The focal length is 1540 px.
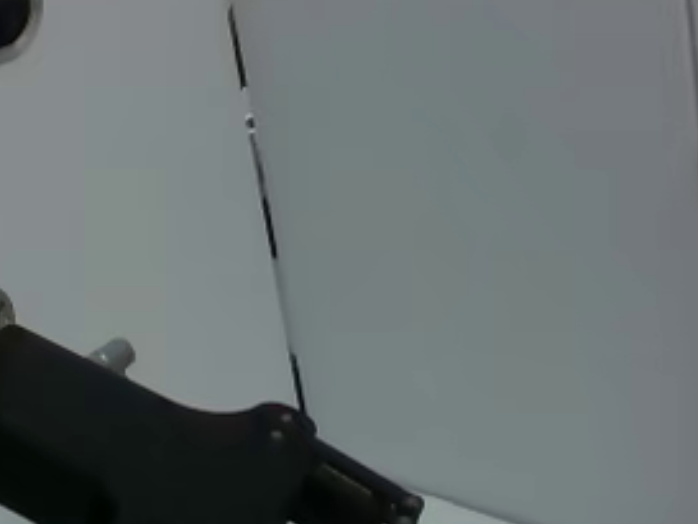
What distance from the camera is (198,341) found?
3.401 ft

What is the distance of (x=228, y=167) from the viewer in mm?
1037

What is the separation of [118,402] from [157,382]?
616 mm

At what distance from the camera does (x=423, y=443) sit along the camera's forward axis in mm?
951

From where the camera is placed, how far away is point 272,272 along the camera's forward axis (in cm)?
105.9

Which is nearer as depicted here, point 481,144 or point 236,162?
point 481,144

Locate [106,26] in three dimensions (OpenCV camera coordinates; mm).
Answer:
(-154, -149, 990)

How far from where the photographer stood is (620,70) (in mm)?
731

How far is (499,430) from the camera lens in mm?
877

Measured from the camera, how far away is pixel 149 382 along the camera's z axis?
1022 millimetres

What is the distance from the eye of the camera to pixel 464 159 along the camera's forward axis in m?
0.848

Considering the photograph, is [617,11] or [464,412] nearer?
[617,11]

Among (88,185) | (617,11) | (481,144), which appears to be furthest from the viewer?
(88,185)

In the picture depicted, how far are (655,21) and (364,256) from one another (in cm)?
30.1

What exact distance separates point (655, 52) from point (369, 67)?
9.19 inches

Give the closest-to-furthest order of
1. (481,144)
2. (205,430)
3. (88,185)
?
1. (205,430)
2. (481,144)
3. (88,185)

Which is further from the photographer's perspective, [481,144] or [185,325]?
[185,325]

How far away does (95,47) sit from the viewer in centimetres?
98.7

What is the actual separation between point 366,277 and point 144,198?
0.161 meters

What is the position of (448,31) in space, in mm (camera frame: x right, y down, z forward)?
(52, -121, 834)

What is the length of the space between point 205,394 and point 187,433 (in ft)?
2.087

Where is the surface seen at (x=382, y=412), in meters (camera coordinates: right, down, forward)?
(0.021, 0.096, 0.985)
